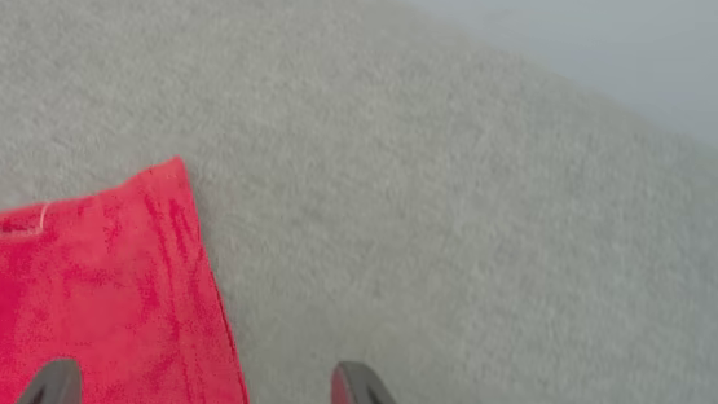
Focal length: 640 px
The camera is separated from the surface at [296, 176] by 25.5 centimetres.
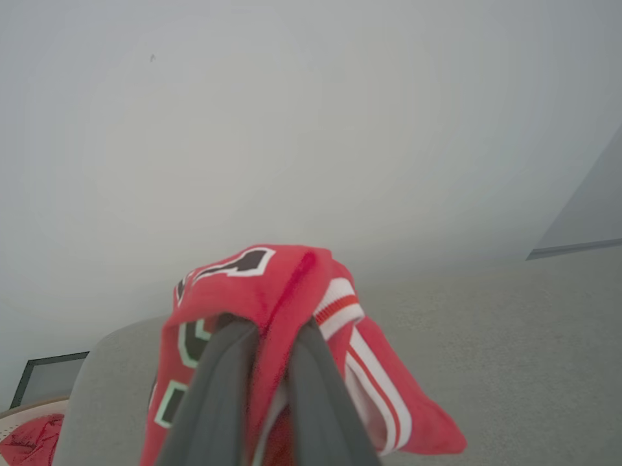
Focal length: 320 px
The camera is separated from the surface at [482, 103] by 48.6 centimetres.
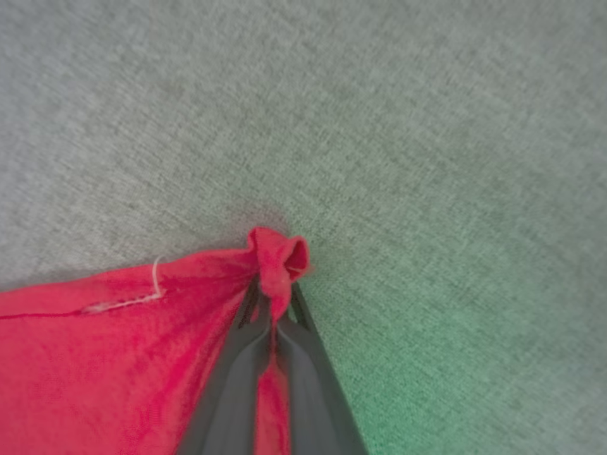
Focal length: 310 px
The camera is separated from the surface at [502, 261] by 9.8 centimetres.
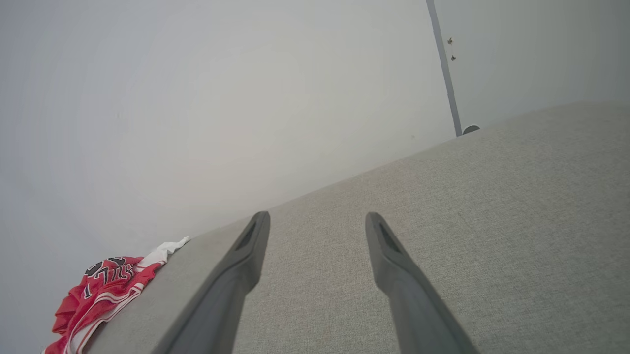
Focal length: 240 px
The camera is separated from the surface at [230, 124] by 61.6 centimetres.
